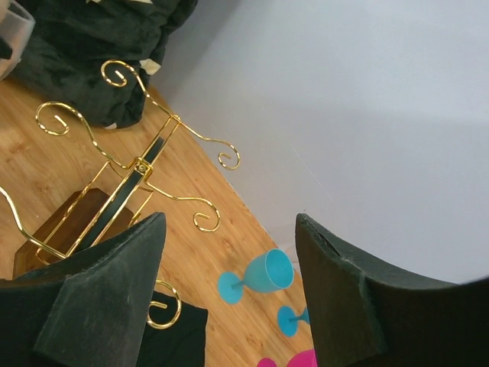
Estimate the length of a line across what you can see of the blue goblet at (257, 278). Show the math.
Real span ≈ 18.4 cm
Edges: (221, 297), (291, 262)
Span in the image = √((291 − 221)² + (297 − 262)²) = 78 px
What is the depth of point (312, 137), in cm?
70.9
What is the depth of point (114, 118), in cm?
66.1
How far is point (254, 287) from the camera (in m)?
0.614
